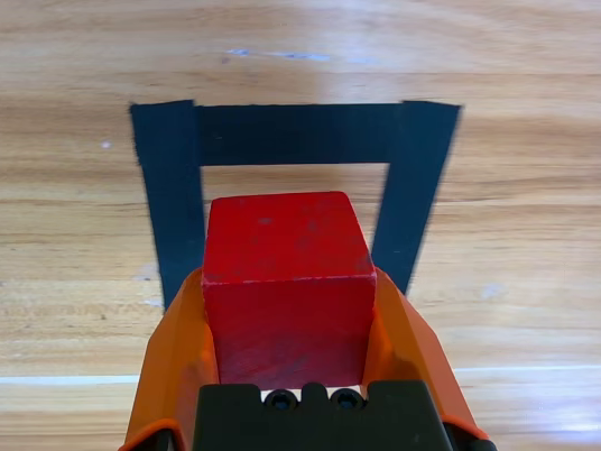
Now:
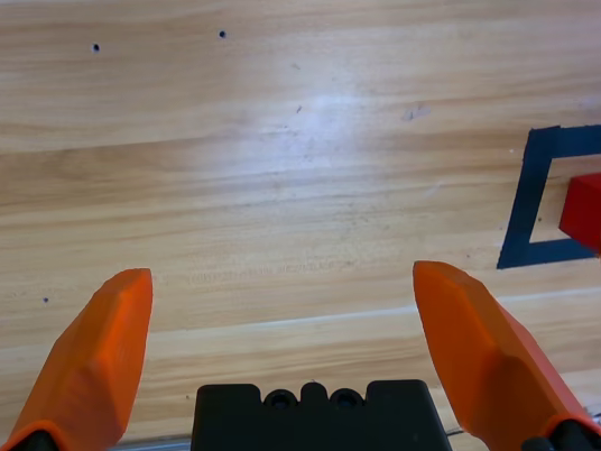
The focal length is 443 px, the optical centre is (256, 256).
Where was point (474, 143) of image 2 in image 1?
[16, 124]
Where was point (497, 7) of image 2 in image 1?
out of view
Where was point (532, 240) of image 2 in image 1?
hidden
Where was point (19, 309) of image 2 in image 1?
out of view
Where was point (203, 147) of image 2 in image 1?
out of view
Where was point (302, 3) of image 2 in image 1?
out of view
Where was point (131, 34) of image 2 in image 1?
out of view
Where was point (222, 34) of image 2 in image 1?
out of view
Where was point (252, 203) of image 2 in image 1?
out of view
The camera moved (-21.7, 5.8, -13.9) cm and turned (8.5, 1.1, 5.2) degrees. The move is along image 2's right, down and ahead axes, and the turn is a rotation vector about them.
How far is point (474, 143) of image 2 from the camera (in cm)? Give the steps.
Same point in image 1: (16, 124)
Lens distortion: small
Corrected for the turn = (16, 124) rotated by (-8.5, -1.1, -5.2) degrees = (4, 214)
Disparity in x = 4 - 474 = -470 px
Pixels from centre = 4 - 256 = -252 px
Depth = (focal length * move right - pixels from centre * move ahead) / disparity = (443 * (-21.7) - (-252) * (-13.9)) / (-470) = (-9613.1 - 3502.8) / (-470) = -13115.9 / (-470) = 27.9 cm
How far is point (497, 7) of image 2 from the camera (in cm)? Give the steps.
Same point in image 1: out of view, so can't triangulate
Depth ~ 24.0 cm
